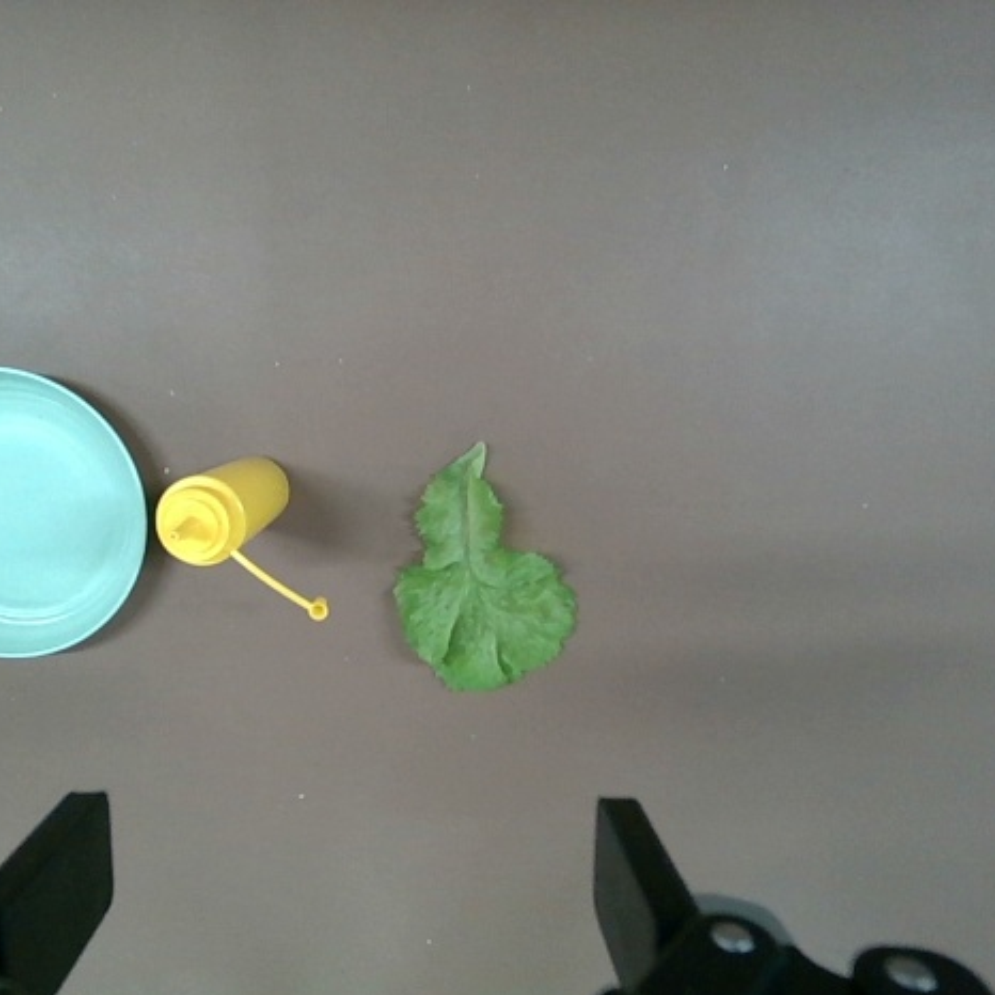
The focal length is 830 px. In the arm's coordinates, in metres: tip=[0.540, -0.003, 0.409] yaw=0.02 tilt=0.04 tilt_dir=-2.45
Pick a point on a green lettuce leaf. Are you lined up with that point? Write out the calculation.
Green lettuce leaf: at (487, 609)
Where the gripper would land: (412, 519)
Gap right in the image ≈ 0.051 m
Gap up in the image ≈ -0.062 m
Image right, in the arm's axes = (cos(yaw), sin(yaw)) = (cos(0.02), sin(0.02)) = (1.000, 0.020)
Image up, in the arm's axes = (-sin(yaw), cos(yaw)) = (-0.020, 1.000)
Move = gap right · image right + gap up · image up = 0.051 · (1.000, 0.020) + (-0.062) · (-0.020, 1.000) = (0.052, -0.061) m
Target = tip + move = (0.540, -0.003) + (0.052, -0.061) = (0.592, -0.064) m
Distance to move = √(0.052² + (-0.061)²) = 0.080 m
Lined up (within 0.02 m)? 0.080 ≥ 0.02, so no
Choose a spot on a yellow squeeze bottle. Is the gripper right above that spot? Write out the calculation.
Yellow squeeze bottle: at (212, 511)
Where the gripper would land: (412, 519)
Gap right in the image ≈ -0.096 m
Gap up in the image ≈ 0.027 m
Image right, in the arm's axes = (cos(yaw), sin(yaw)) = (cos(0.02), sin(0.02)) = (1.000, 0.020)
Image up, in the arm's axes = (-sin(yaw), cos(yaw)) = (-0.020, 1.000)
Move = gap right · image right + gap up · image up = -0.096 · (1.000, 0.020) + 0.027 · (-0.020, 1.000) = (-0.097, 0.025) m
Target = tip + move = (0.540, -0.003) + (-0.097, 0.025) = (0.443, 0.022) m
Distance to move = √((-0.097)² + 0.025²) = 0.100 m
Lined up (within 0.02 m)? 0.100 ≥ 0.02, so no
